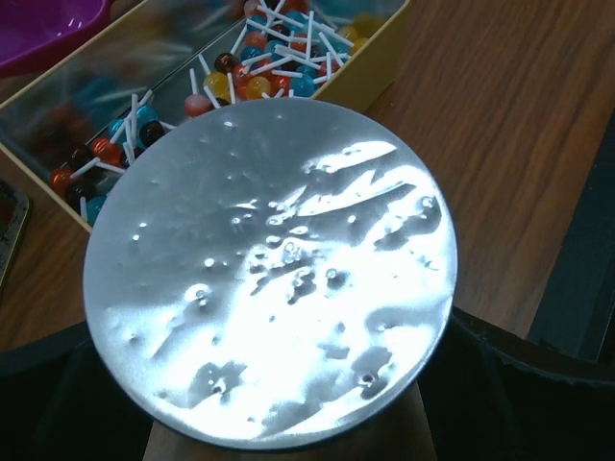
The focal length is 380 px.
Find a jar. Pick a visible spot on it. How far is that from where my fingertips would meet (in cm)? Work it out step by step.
Where the fingertips would meet: at (292, 295), depth ≈ 14.8 cm
Jar: at (269, 279), depth ≈ 7.7 cm
Ahead = object depth − fingertip depth = 7.7 − 14.8 = -7.1 cm
Right of the fingertips ≈ -0.1 cm
Down from the fingertips ≈ -1.5 cm
Total distance = √(ahead² + right² + down²) = √((-7.1)² + (-0.1)² + (-1.5)²) = 7.3 cm
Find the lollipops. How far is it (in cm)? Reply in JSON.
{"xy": [259, 72], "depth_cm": 22.0}
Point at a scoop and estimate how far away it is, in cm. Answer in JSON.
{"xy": [38, 24], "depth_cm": 23.7}
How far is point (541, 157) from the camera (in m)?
0.205
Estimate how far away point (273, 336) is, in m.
0.072
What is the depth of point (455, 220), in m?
0.192
